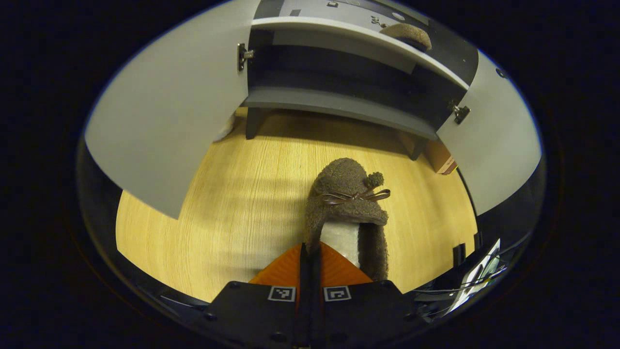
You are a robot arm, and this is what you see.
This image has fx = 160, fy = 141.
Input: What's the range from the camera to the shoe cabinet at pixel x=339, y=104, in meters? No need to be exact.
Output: 0.25
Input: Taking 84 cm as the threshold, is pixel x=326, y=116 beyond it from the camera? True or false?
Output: False.
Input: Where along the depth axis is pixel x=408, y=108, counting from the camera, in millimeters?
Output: 319
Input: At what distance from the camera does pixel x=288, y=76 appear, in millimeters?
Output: 295
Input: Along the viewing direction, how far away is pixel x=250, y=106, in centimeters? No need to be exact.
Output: 23
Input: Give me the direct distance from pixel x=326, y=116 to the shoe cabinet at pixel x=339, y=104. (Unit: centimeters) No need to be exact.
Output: 18
